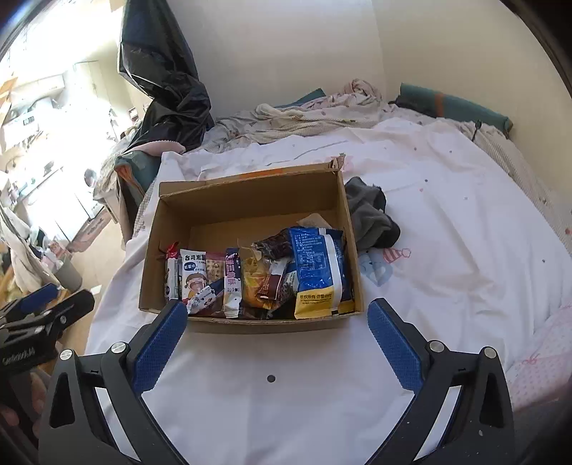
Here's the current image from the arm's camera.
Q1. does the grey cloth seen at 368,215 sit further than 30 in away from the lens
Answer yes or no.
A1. No

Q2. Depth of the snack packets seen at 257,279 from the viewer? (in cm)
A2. 27.0 cm

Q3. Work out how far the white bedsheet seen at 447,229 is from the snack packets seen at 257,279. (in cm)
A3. 34.9 cm

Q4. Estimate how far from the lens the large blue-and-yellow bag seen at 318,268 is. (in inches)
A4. 9.7 in

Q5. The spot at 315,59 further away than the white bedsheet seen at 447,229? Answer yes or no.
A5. Yes

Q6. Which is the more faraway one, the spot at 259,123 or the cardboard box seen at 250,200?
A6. The spot at 259,123

